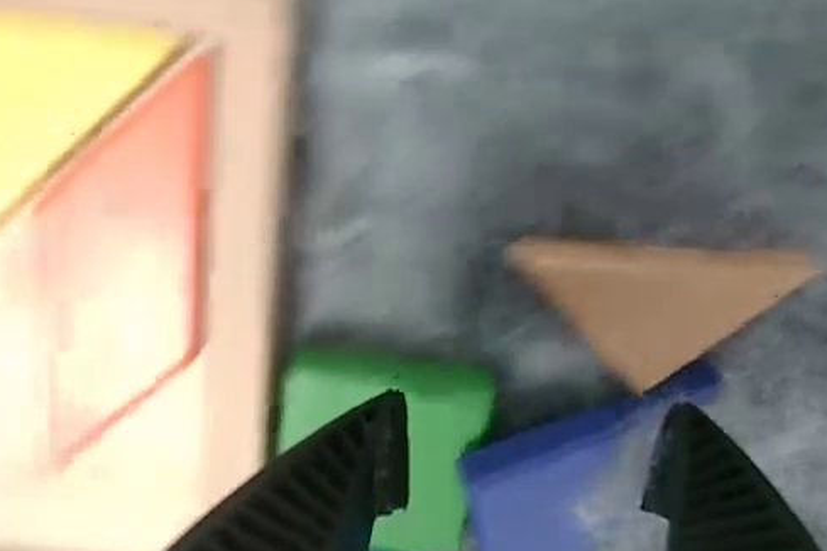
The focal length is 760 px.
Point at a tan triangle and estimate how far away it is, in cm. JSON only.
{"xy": [657, 300], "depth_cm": 12.4}
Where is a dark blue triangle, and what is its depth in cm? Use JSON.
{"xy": [547, 484], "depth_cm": 13.2}
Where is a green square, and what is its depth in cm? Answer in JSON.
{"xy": [438, 450], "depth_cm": 13.5}
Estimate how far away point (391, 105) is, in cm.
12.2
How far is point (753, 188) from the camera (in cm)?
12.5
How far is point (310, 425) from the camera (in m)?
0.14
